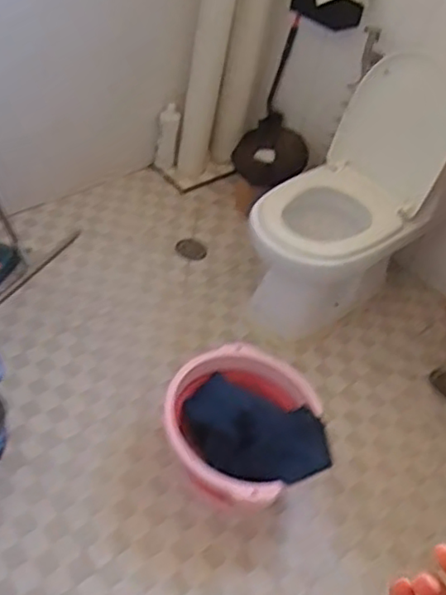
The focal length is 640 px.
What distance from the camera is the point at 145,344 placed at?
1.824 meters

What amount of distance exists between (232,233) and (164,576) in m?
1.168

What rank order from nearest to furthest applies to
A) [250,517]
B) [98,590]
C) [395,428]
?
[98,590] < [250,517] < [395,428]

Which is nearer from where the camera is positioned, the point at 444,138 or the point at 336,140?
the point at 444,138

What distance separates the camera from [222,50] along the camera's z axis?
2069 mm

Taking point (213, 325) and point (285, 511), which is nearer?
point (285, 511)

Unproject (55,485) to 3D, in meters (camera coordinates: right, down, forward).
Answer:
(-0.390, 0.426, 1.527)

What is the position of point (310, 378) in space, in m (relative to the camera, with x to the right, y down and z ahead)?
(0.231, 0.209, 1.793)

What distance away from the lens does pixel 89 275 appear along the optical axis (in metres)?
1.988

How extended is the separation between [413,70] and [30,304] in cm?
122.7

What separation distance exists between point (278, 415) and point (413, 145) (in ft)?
2.601

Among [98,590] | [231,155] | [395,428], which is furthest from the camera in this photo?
[231,155]

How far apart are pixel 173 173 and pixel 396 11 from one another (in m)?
0.982

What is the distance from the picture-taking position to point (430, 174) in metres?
1.677

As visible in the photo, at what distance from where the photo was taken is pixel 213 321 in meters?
1.872

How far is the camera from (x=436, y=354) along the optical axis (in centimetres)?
197.6

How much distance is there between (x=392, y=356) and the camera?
6.396ft

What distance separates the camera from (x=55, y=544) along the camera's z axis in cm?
143.5

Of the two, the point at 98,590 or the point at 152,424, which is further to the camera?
the point at 152,424

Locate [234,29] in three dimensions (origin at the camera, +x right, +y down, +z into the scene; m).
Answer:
(0.038, -0.876, 2.018)

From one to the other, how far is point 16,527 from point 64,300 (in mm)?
658

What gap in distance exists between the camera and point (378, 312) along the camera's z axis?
207.9 centimetres

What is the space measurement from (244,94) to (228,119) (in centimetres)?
10.8
